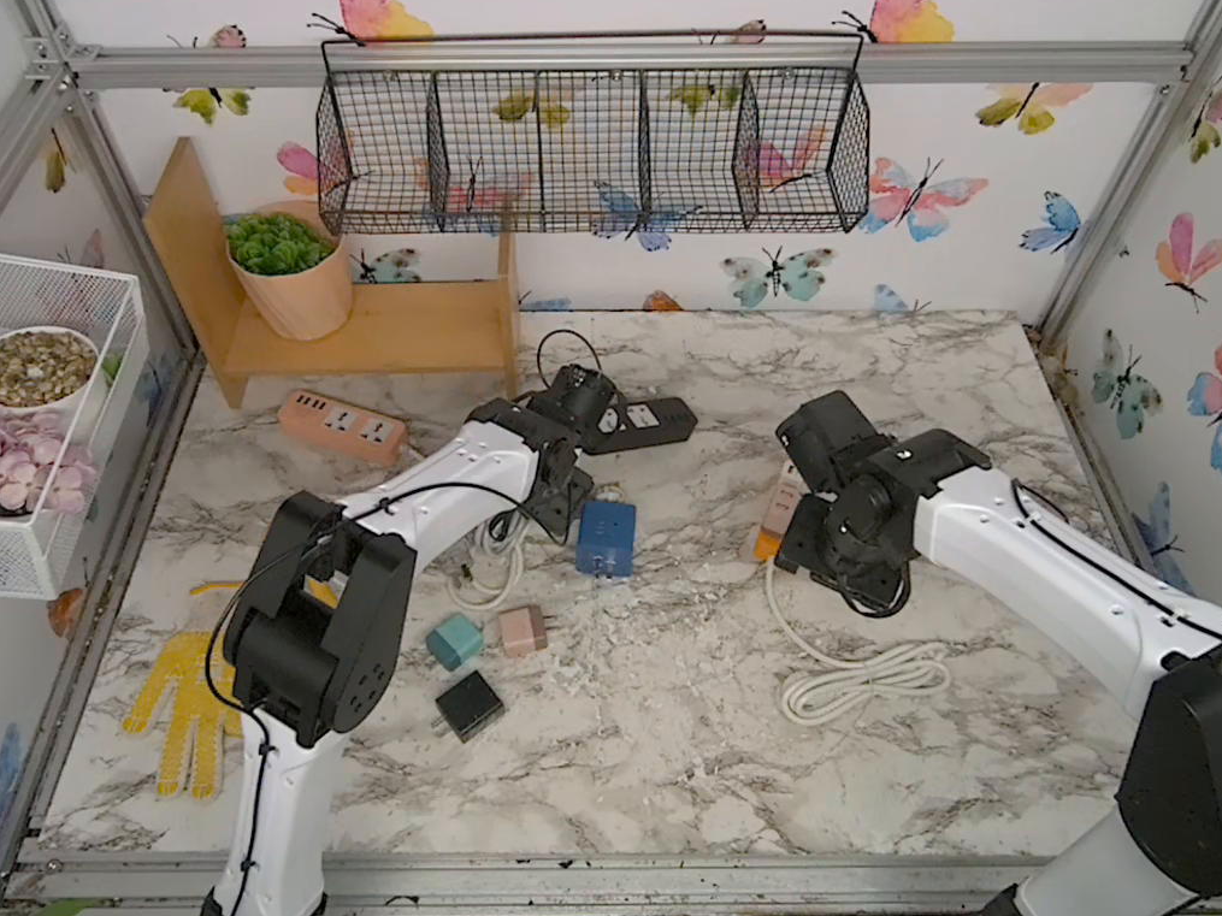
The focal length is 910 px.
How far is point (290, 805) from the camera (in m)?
0.587
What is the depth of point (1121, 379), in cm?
112.3
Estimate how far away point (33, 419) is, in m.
0.671
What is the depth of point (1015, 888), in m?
0.659
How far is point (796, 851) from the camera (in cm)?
82.2
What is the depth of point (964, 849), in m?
0.823
